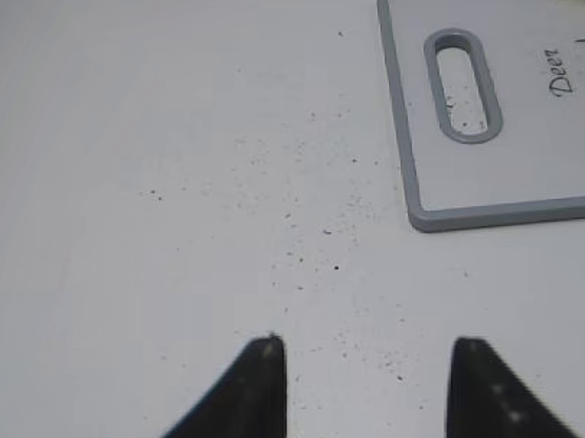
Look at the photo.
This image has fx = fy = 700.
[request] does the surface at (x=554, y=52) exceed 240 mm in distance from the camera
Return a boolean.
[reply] true
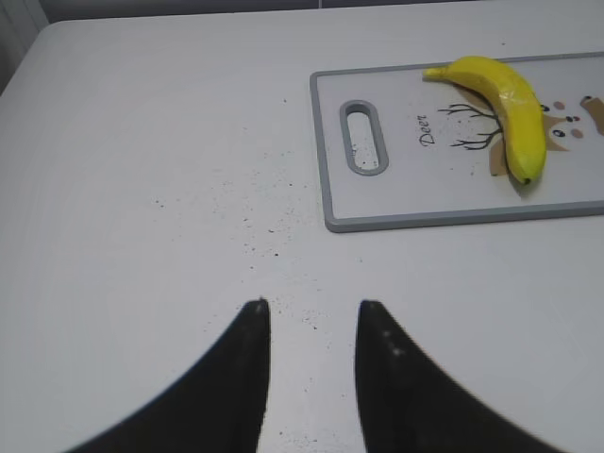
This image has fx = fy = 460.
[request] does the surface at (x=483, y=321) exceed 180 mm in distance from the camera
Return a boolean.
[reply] true
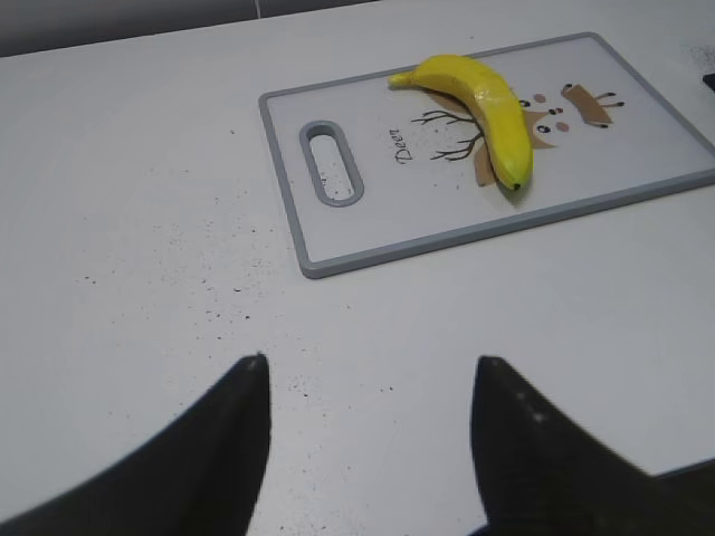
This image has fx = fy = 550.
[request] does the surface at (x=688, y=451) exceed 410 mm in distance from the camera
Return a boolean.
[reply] false
